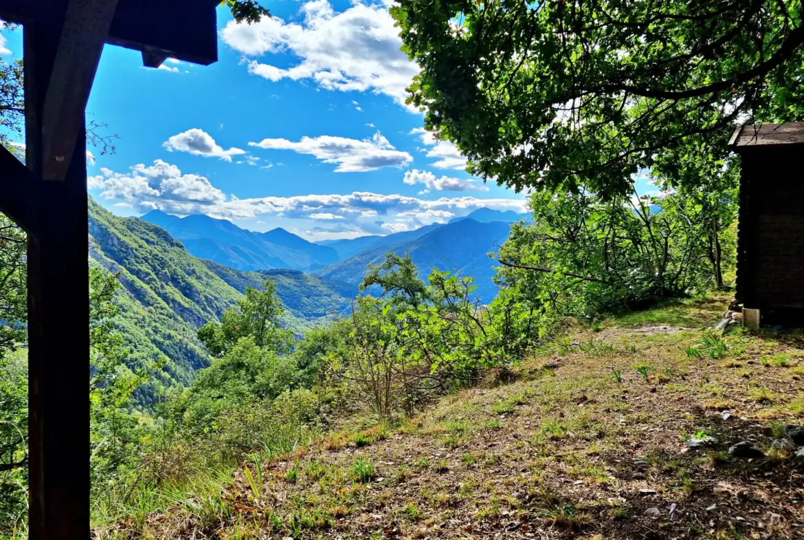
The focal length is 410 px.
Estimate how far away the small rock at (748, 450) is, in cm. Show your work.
Opposite edges: (728, 449), (763, 452)
True size: about 27.5 cm
Size in the image = sqrt((763 - 728)^2 + (452 - 449)^2) = 35 px
Distance = focal length * true size / size in the image = 410 * 27.5 / 35 = 322.1 cm
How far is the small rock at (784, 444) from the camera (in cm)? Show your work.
Opposite edges: (771, 443), (794, 445)
True size: about 18.1 cm
Size in the image = sqrt((794 - 771)^2 + (445 - 443)^2) = 23 px
Distance = focal length * true size / size in the image = 410 * 18.1 / 23 = 322.7 cm
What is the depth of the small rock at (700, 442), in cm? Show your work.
Opposite edges: (686, 444), (717, 439)
True size: about 27.0 cm
Size in the image = sqrt((717 - 686)^2 + (444 - 439)^2) = 31 px
Distance = focal length * true size / size in the image = 410 * 27.0 / 31 = 357.1 cm
